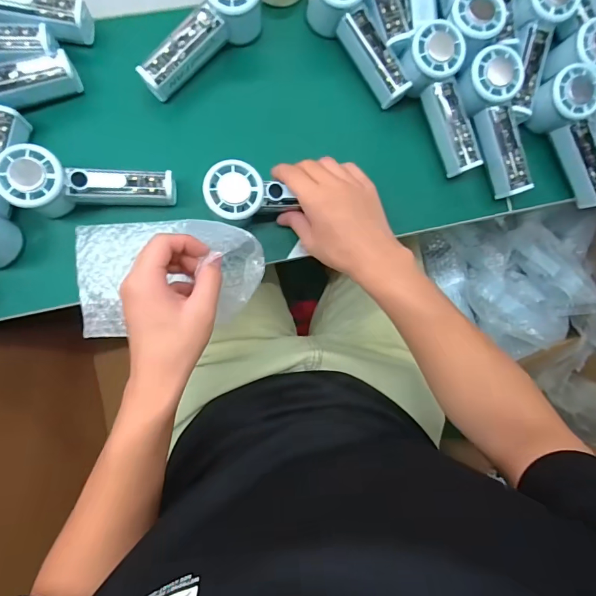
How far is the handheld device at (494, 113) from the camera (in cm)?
42.5
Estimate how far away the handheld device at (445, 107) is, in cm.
42.6
